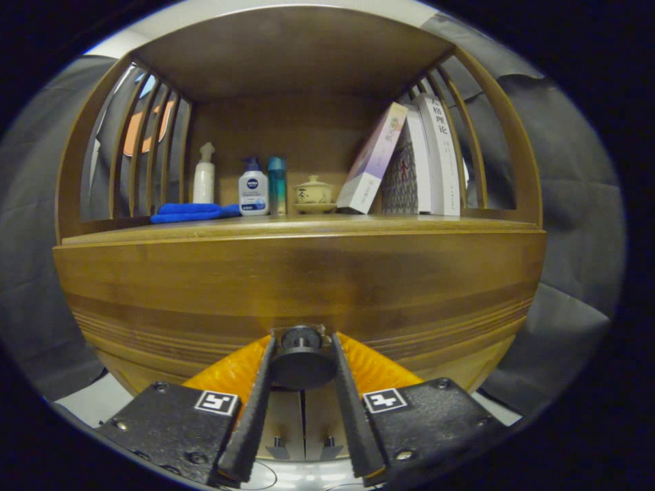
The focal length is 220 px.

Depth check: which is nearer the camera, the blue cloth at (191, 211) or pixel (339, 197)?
the blue cloth at (191, 211)
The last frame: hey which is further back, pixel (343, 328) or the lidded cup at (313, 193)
the lidded cup at (313, 193)
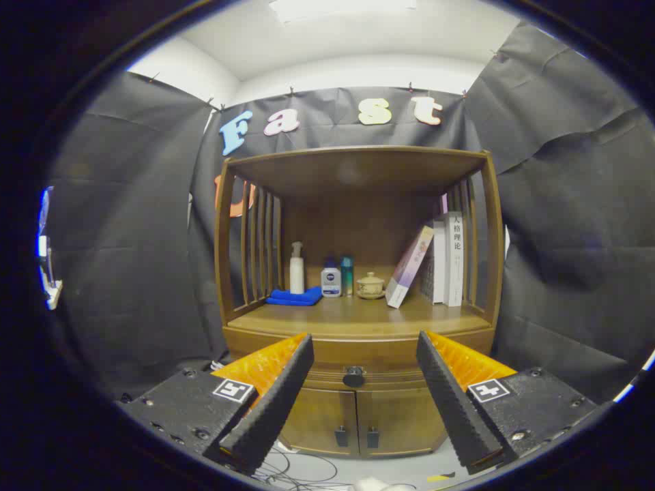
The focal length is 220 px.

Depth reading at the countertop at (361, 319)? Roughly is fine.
about 44 centimeters
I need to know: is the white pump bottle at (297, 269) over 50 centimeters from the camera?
yes
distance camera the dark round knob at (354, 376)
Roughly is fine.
about 31 centimeters
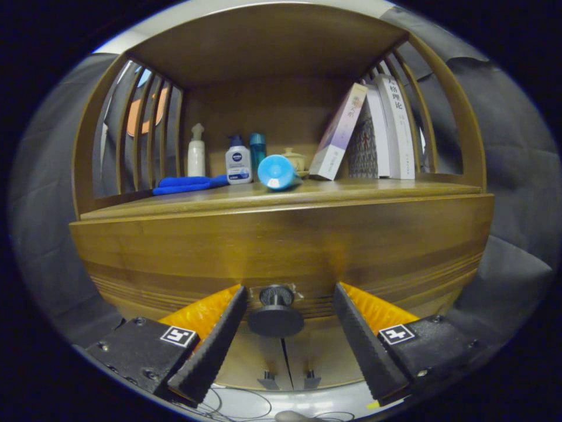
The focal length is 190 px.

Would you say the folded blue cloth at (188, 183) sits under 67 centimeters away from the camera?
yes
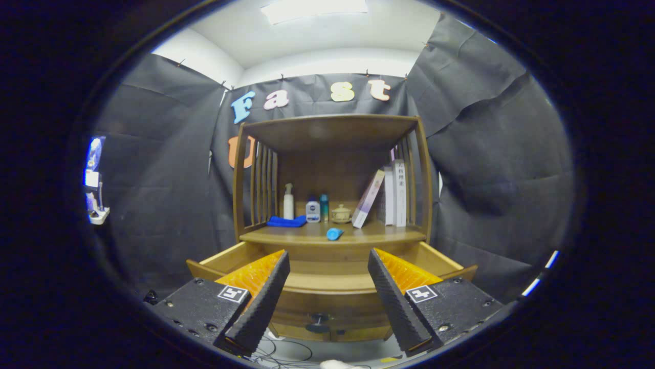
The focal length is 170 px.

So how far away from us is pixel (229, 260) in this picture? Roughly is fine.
about 30 centimeters
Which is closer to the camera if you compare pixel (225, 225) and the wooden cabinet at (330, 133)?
the wooden cabinet at (330, 133)
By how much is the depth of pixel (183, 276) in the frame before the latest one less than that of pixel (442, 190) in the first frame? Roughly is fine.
17 centimeters
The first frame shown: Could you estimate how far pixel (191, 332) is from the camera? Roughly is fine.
about 13 centimeters
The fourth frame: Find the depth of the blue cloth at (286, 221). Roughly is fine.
about 61 centimeters
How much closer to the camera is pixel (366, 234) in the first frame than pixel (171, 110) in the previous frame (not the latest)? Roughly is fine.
24 centimeters
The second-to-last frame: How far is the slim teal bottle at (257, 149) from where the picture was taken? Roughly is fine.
about 43 centimeters
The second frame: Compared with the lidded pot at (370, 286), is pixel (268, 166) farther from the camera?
no
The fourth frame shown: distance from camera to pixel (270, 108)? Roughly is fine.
about 121 centimeters
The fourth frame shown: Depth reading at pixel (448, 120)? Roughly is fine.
about 73 centimeters
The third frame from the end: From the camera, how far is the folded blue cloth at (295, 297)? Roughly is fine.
about 58 centimeters
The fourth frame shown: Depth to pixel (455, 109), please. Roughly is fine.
about 63 centimeters
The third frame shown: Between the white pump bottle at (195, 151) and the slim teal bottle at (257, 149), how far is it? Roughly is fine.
about 16 centimeters
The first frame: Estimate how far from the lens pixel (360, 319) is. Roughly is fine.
about 14 centimeters
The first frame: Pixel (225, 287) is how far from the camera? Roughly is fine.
about 12 centimeters
